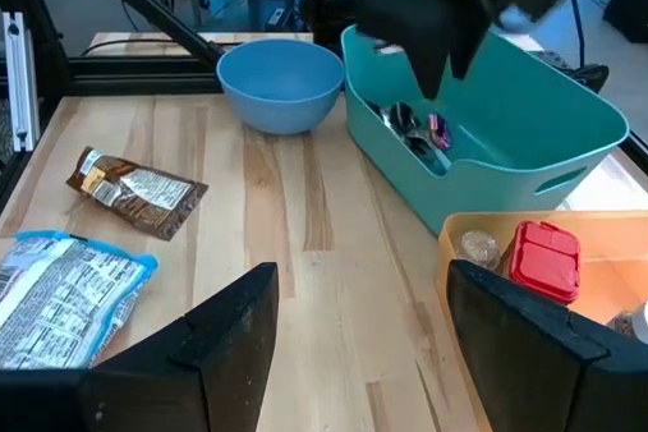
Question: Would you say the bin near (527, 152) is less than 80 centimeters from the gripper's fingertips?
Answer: yes

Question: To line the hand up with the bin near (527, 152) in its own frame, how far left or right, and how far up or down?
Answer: 21.4 centimeters to the right and 4.8 centimeters down

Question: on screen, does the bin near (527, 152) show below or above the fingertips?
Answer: above

